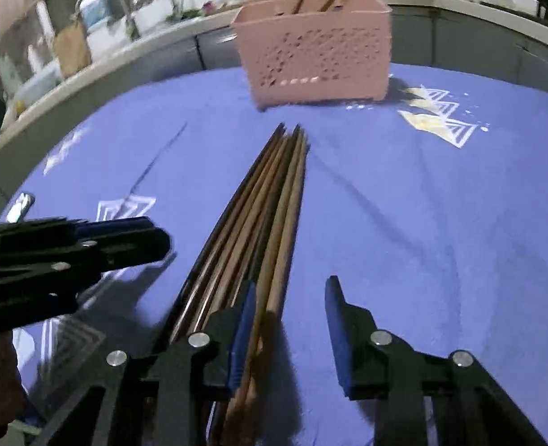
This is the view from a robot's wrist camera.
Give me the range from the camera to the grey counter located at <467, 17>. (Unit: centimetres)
Depth: 46.3 cm.
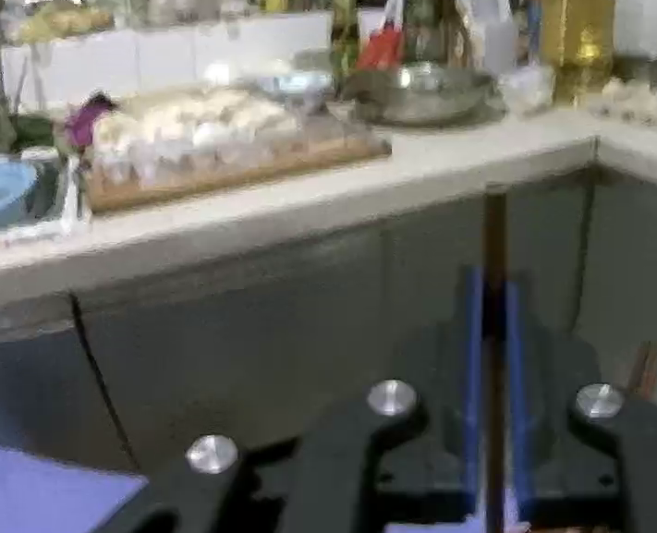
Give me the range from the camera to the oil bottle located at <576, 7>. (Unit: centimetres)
Depth: 88.9 cm.
